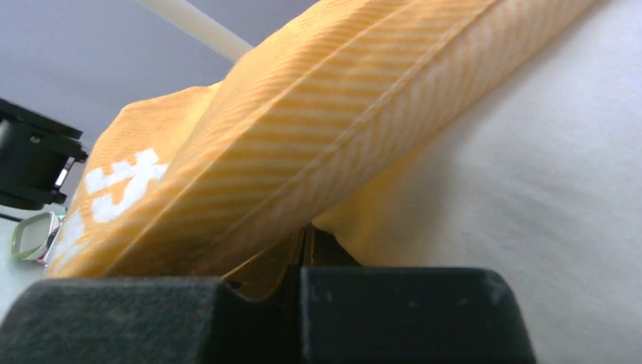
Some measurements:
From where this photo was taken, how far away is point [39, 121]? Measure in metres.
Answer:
Approximately 0.336 metres.
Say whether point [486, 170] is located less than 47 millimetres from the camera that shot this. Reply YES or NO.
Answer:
NO.
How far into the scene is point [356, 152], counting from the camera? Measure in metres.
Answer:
Approximately 0.082 metres.
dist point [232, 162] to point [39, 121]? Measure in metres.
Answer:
Approximately 0.368 metres.
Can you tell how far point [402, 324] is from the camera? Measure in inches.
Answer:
Approximately 1.2 inches.
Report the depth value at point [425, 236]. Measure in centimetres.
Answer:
Approximately 9.9 centimetres.
